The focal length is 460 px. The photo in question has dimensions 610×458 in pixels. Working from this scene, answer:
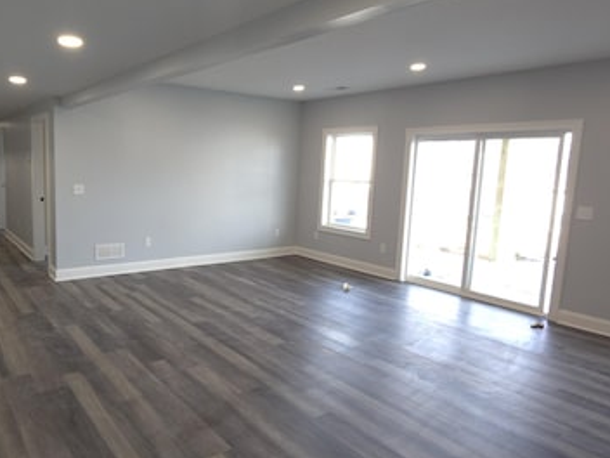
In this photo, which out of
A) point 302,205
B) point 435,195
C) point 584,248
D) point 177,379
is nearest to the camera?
point 177,379

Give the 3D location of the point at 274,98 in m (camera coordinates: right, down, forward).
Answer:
(-0.49, -1.98, 7.01)

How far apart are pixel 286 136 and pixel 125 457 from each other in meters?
5.81

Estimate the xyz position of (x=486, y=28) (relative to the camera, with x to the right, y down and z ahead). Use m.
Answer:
(1.25, -1.43, 3.61)

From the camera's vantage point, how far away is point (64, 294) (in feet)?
15.5

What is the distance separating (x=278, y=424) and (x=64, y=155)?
414cm

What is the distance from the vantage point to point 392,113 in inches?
250

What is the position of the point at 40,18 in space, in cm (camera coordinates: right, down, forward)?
(-148, -119, 234)

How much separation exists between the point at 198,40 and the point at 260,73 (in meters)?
2.20

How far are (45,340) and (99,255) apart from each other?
2226 mm

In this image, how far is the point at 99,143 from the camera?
17.6 feet

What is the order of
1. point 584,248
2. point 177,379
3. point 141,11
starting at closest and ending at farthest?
point 141,11, point 177,379, point 584,248

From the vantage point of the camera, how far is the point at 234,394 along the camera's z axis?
296 centimetres

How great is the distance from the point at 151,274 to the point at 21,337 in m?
2.34

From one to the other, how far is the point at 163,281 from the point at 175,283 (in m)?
0.17

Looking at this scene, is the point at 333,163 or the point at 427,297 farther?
the point at 333,163

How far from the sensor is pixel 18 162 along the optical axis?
23.1ft

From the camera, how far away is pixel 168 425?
2.52 metres

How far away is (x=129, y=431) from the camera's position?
7.96ft

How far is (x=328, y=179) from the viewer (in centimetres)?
728

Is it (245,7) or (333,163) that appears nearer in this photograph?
(245,7)

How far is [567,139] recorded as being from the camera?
16.8 feet

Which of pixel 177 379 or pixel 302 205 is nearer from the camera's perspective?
pixel 177 379
